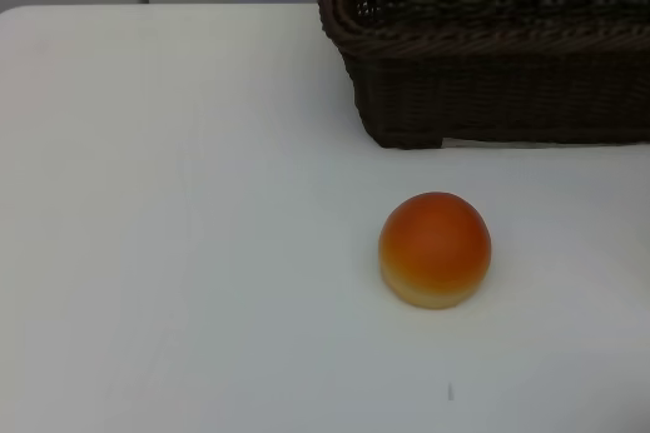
true width of the peach-like fruit at 435,248 = 6.4 cm.
camera depth of the peach-like fruit at 435,248 = 42.3 cm.
